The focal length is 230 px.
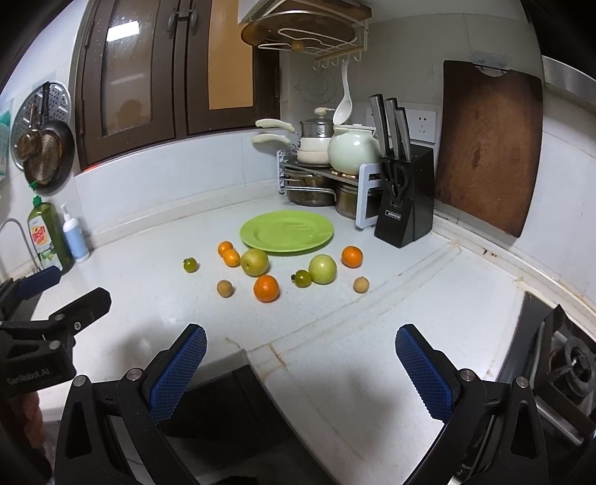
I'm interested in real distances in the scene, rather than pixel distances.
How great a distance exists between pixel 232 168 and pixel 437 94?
0.67 meters

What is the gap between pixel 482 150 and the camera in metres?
0.36

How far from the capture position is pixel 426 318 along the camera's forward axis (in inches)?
12.22

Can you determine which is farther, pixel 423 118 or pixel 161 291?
pixel 423 118

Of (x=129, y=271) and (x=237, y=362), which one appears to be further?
(x=129, y=271)

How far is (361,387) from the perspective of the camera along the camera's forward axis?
0.23 meters

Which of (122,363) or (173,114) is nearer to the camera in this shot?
(122,363)

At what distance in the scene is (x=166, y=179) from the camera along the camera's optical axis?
599 mm

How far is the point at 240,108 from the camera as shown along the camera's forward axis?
0.68 m

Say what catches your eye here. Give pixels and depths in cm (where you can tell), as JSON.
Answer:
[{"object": "green plate", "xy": [285, 231], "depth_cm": 55.7}, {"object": "stove burner", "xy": [570, 358]}, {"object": "green apple", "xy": [323, 269], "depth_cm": 37.2}, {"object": "brown cutting board", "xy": [488, 146]}, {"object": "yellow-green pear", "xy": [254, 262], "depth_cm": 38.8}, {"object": "black knife block", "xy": [403, 197], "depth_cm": 44.7}]

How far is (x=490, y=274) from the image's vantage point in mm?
394

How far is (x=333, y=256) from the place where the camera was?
0.47m

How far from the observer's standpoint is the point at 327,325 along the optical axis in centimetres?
31.2

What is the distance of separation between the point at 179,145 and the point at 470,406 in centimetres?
78.4

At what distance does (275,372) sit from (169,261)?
1.168 feet

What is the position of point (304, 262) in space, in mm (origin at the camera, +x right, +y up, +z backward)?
(5, -11, -451)

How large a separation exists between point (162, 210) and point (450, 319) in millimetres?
793

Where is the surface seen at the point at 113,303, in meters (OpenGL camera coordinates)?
(-0.363, -0.090, -0.327)
